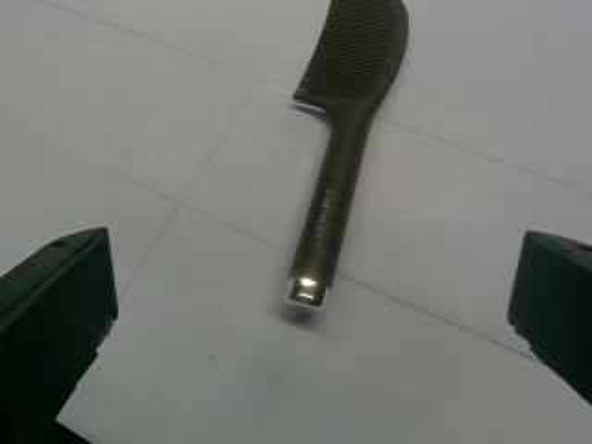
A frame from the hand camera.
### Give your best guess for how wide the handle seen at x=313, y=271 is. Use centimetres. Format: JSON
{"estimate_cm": 1.8}

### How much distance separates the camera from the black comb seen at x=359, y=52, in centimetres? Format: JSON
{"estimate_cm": 23.8}

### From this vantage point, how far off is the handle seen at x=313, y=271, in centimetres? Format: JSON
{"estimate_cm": 17.0}

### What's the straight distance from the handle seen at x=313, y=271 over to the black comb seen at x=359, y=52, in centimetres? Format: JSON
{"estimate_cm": 14.3}

